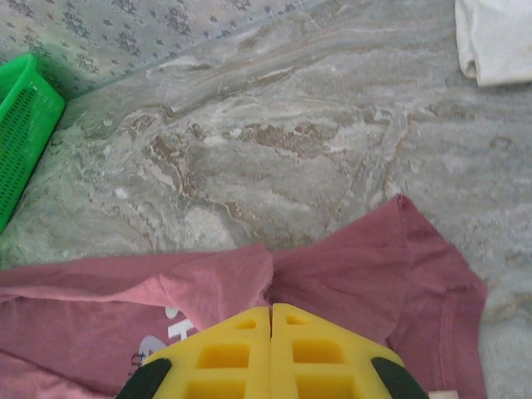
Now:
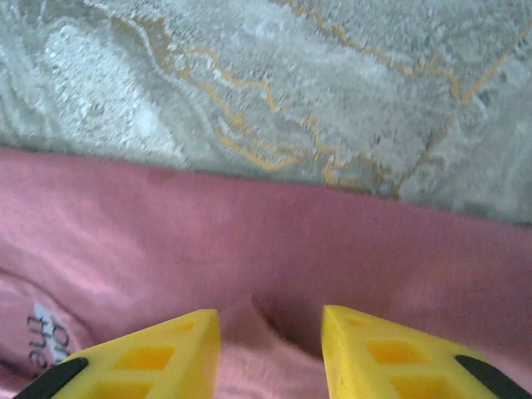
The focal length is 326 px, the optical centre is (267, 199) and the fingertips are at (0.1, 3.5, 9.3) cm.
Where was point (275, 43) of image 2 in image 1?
[274, 204]
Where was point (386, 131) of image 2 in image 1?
[311, 225]
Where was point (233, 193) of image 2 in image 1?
[254, 253]
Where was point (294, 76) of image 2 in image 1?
[280, 213]
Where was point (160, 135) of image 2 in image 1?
[228, 241]
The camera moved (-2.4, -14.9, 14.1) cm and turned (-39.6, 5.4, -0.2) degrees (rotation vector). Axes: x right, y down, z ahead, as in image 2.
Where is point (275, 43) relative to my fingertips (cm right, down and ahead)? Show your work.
In image 1: (274, 204)
Lens distortion: small
Without the rotation = (274, 204) rotated by (39.6, -5.4, 0.2) degrees = (240, -63)
Shift in y = -63 − 43 = -106 px
Pixels from centre = -63 − 199 = -262 px
Depth = (focal length × move down − pixels from centre × move ahead) / shift = (326 × (-14.9) − (-262) × 14.1) / (-106) = (-4857.4 − (-3694.2)) / (-106) = -1163.2 / (-106) = 11.0 cm
Right of the camera = (x − centre x) × depth / focal length = (275 − 267) × 11.0 / 326 = 0.3 cm
Down from the camera = (y − centre y) × depth / focal length = (43 − 199) × 11.0 / 326 = -5.3 cm
From the fingertips = (right, down, depth) − fingertips = (0.3, -5.3, 11.0) − (0.1, 3.5, 9.3) = (0.2, -8.8, 1.7) cm
Between the fingers? no
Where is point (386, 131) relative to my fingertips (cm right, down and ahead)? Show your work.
In image 1: (311, 225)
Lens distortion: small
Without the rotation = (311, 225) rotated by (39.6, -5.4, 0.2) degrees = (285, -29)
Shift in y = -29 − 131 = -160 px
Pixels from centre = -29 − 199 = -228 px
Depth = (focal length × move down − pixels from centre × move ahead) / shift = (326 × (-14.9) − (-228) × 14.1) / (-160) = (-4857.4 − (-3214.8)) / (-160) = -1642.6 / (-160) = 10.3 cm
Right of the camera = (x − centre x) × depth / focal length = (386 − 267) × 10.3 / 326 = 3.8 cm
Down from the camera = (y − centre y) × depth / focal length = (131 − 199) × 10.3 / 326 = -2.1 cm
From the fingertips = (right, down, depth) − fingertips = (3.8, -2.1, 10.3) − (0.1, 3.5, 9.3) = (3.7, -5.6, 1.0) cm
Between the fingers? no
